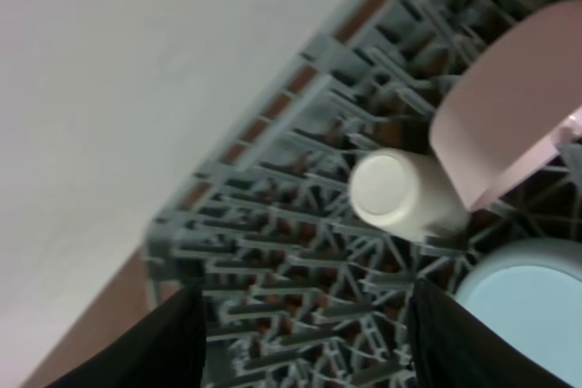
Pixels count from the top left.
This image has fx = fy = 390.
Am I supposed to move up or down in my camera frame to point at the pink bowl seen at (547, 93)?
Up.
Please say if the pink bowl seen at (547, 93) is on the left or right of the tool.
Right.
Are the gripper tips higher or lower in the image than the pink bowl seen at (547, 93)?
Lower.
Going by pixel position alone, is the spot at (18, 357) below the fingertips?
Yes.
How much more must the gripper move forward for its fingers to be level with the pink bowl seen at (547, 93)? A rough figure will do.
8 centimetres.
